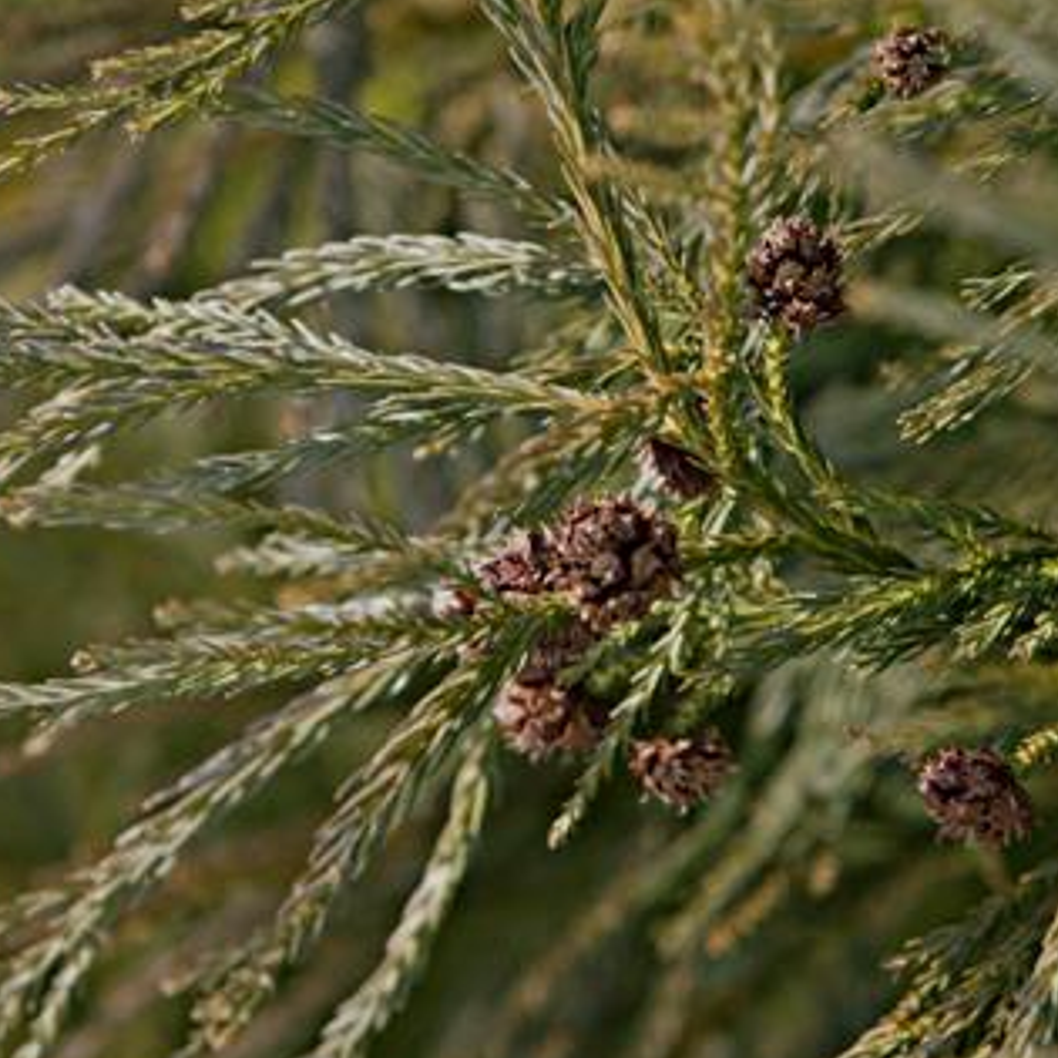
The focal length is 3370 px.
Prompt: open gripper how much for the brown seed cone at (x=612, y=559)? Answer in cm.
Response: 1.8 cm

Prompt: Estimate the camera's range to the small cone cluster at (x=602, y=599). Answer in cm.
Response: 48.7 cm

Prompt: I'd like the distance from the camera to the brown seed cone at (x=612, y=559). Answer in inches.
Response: 19.1 in

